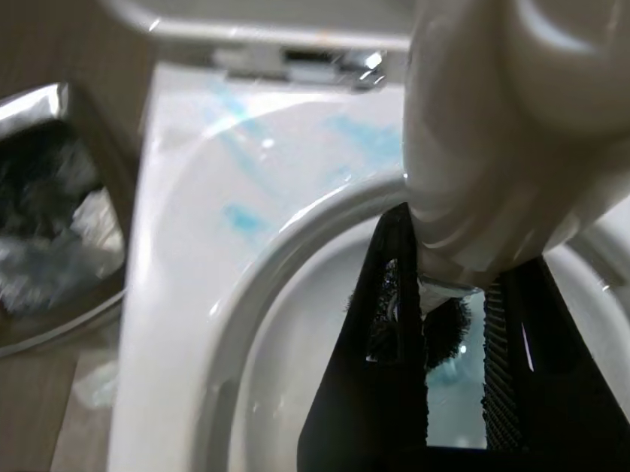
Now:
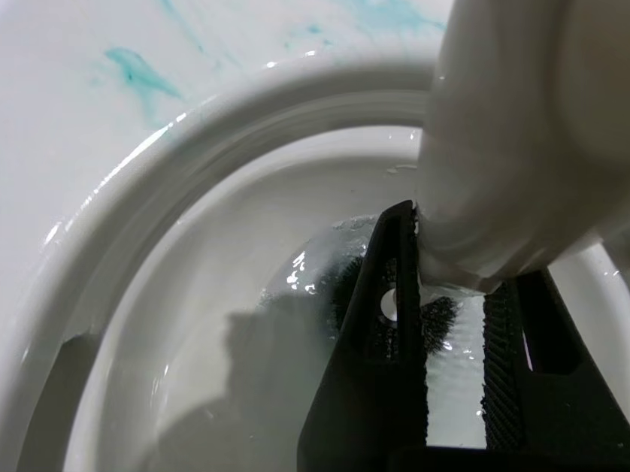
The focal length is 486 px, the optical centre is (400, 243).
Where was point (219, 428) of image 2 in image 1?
hidden
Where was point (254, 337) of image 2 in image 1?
hidden
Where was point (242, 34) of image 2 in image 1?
[299, 182]
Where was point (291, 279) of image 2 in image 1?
hidden
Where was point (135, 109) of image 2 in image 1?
[243, 241]
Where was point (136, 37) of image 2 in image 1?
[240, 197]
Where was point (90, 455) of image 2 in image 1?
[241, 456]
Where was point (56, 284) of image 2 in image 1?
[213, 349]
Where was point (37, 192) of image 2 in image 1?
[198, 297]
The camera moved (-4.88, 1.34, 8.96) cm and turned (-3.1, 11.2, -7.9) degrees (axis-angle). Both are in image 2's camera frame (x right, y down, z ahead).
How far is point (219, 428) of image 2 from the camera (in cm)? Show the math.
Same point in image 1: hidden, so can't triangulate
Depth by eye ≈ 27.0 cm
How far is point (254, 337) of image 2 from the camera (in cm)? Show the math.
Same point in image 1: hidden, so can't triangulate
Depth by eye ≈ 28.7 cm
